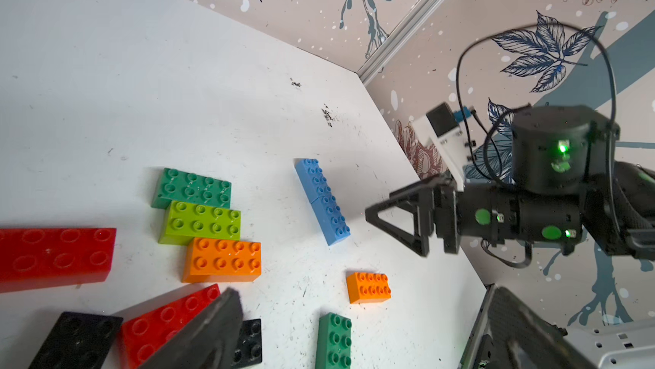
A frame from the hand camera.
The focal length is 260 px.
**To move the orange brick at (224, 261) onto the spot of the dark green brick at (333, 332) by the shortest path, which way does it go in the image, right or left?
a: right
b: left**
a

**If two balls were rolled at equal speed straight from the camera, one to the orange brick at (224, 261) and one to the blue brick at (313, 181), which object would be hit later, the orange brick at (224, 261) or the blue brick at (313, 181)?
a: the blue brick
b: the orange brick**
a

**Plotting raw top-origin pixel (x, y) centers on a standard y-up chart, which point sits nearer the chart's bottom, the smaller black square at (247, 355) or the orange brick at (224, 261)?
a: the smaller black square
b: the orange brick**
b

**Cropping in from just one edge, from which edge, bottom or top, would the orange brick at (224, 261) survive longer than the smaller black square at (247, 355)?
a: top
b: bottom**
b

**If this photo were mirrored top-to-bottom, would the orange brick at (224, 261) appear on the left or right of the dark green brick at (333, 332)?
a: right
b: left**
b

